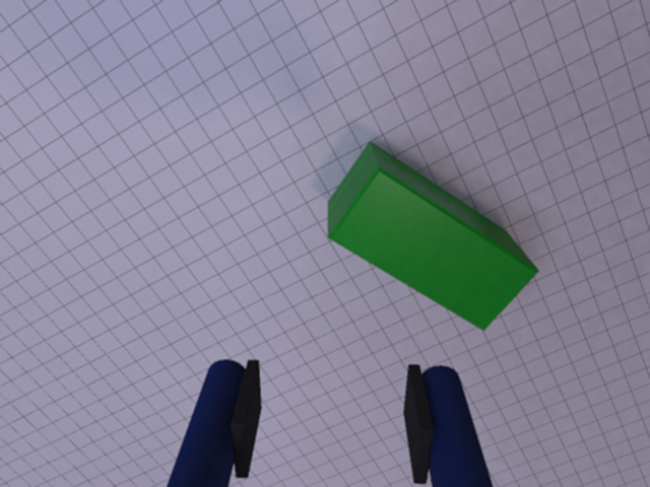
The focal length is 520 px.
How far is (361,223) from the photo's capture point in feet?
0.697

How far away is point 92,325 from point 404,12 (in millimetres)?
227

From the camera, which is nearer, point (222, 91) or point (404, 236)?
point (404, 236)

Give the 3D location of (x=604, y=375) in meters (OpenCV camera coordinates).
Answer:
(0.162, 0.077, 0.302)

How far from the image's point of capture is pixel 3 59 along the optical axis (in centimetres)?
23.2

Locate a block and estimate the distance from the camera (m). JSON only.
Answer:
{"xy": [427, 237], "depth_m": 0.215}

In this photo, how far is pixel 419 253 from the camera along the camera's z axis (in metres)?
0.218

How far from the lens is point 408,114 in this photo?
24.1 cm

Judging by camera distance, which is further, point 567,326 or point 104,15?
point 567,326

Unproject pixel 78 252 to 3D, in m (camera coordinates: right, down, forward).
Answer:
(-0.128, 0.004, 0.271)

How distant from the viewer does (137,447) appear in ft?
1.067

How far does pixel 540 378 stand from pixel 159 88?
0.848 feet

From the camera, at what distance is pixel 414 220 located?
21.2cm

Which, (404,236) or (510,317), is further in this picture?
(510,317)

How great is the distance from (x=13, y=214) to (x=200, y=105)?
113 mm

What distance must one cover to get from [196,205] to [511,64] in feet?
0.530

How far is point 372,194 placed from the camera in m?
0.207

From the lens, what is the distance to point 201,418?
89 mm
